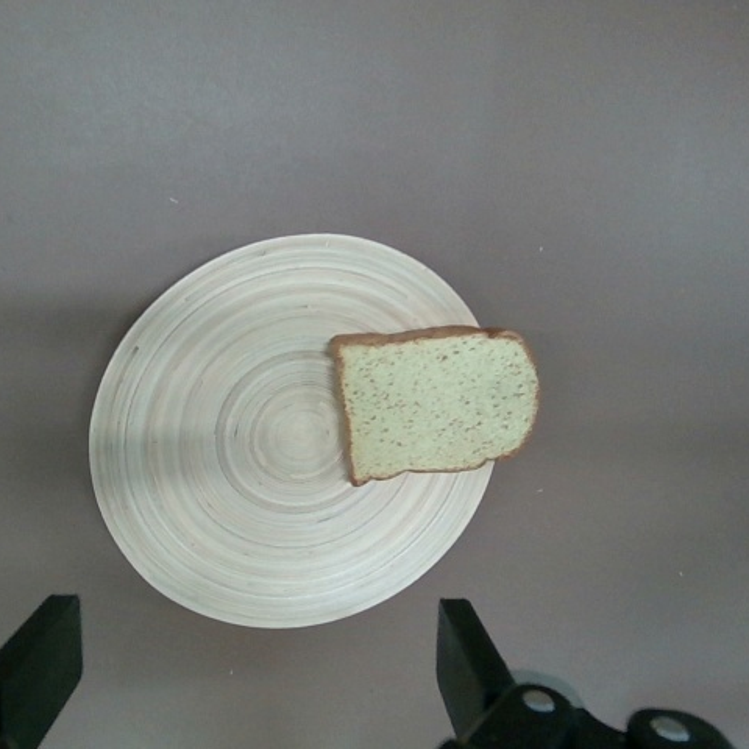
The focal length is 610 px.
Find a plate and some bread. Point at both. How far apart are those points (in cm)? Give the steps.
Plate: at (227, 498), depth ≈ 45.7 cm
Bread: at (436, 398), depth ≈ 43.8 cm
Gap in the image plane ≈ 17.1 cm
Depth gap = 45.7 − 43.8 = 1.9 cm
Straight-line distance = √(gap in the image plane² + depth gap²) = √(17.1² + 1.9²) = 17.2 cm
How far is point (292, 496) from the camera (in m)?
0.473
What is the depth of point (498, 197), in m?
0.451
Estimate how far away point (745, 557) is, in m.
0.620
